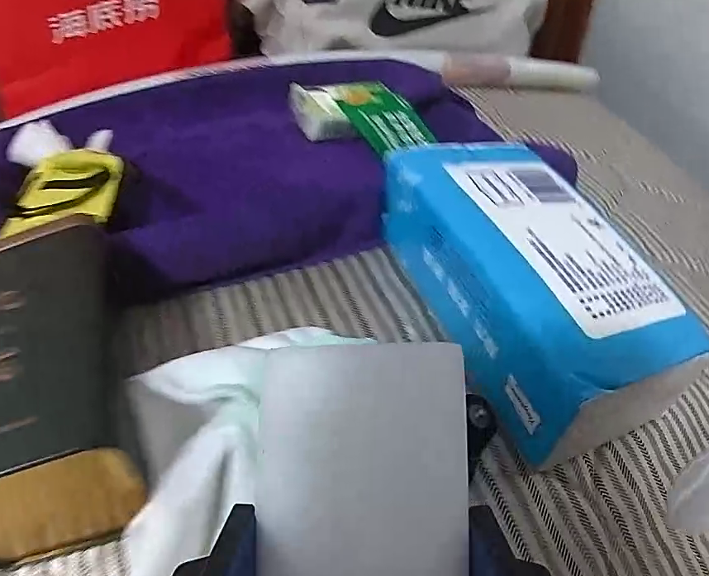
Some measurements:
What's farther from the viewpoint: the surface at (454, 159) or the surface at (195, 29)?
the surface at (195, 29)
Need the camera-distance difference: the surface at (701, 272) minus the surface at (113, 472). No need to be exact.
18 centimetres
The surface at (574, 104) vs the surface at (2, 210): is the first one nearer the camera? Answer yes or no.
no
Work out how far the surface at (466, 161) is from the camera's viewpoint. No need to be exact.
24 centimetres
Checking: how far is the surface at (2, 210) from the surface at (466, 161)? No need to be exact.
27 centimetres
